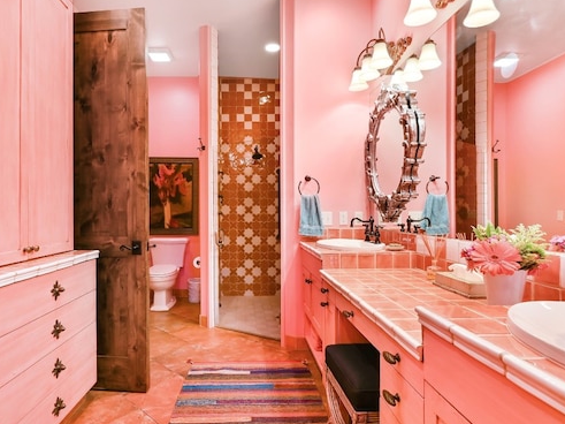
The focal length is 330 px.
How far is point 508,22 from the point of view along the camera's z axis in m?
1.41

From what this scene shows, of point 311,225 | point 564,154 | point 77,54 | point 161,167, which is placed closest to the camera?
point 564,154

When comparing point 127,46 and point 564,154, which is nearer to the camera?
point 564,154

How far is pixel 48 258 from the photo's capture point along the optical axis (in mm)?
1625

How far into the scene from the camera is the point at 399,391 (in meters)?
1.06

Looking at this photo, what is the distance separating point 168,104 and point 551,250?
4260 mm

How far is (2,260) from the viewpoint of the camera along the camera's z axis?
52.3 inches

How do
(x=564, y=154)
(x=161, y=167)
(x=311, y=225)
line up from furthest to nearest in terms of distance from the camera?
(x=161, y=167) > (x=311, y=225) > (x=564, y=154)

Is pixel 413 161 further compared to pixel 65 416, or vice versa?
pixel 413 161

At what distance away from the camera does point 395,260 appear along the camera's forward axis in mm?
2100

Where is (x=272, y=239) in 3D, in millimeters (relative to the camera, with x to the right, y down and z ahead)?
(-157, 370, 4471)

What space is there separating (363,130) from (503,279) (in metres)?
2.02

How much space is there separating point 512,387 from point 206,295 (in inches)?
113

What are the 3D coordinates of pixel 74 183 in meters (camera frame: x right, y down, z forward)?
(-1.33, -0.18, 1.99)

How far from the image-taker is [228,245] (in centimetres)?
442

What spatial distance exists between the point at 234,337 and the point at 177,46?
314 cm

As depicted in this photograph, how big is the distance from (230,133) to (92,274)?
2902mm

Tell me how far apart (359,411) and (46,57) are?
2.22 metres

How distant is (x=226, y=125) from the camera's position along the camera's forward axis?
173 inches

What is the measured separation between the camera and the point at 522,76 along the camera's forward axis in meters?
1.27

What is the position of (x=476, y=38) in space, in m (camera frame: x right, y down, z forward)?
(0.87, -0.78, 1.57)

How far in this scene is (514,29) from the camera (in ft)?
4.46

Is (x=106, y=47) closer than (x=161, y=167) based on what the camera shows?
Yes
